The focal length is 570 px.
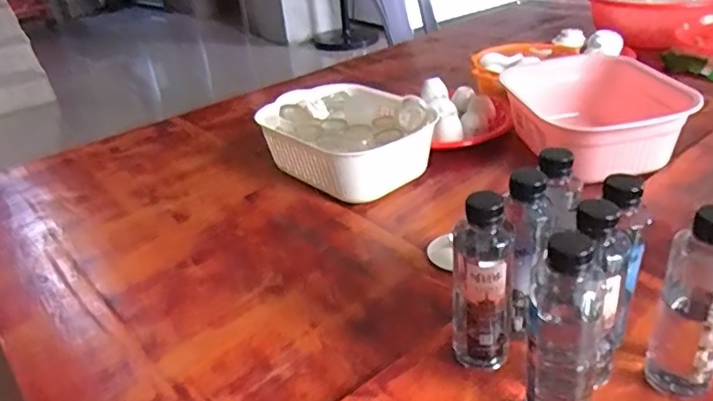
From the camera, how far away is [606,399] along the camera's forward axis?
497 millimetres

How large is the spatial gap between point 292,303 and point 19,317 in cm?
35.2

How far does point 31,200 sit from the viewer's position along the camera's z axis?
0.970 metres

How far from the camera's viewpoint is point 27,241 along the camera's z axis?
0.849 metres

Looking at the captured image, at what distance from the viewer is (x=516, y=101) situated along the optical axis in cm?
97.0

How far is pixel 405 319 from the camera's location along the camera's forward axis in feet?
2.061

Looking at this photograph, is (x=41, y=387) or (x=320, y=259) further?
(x=320, y=259)

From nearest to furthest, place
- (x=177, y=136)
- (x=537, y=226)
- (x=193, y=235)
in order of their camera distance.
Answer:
(x=537, y=226), (x=193, y=235), (x=177, y=136)

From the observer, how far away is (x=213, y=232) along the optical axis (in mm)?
820

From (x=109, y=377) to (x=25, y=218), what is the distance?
1.478 feet

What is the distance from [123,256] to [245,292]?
0.672 feet

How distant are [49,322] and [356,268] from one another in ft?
1.259

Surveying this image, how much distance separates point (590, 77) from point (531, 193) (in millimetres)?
606

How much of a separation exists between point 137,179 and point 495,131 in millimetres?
633

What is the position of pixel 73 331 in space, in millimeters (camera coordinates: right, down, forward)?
(-338, 157, 678)

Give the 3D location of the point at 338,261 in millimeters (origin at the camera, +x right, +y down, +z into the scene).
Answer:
(-24, 80, 741)

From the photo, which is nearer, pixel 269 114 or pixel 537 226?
pixel 537 226

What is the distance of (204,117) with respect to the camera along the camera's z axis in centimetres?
124.1

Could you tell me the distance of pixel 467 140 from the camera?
99.4cm

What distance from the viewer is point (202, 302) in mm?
692

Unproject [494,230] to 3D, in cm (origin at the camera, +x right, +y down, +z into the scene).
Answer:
(11.6, 2.5, 47.7)

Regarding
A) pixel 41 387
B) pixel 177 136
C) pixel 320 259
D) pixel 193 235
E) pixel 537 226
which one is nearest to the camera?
pixel 537 226
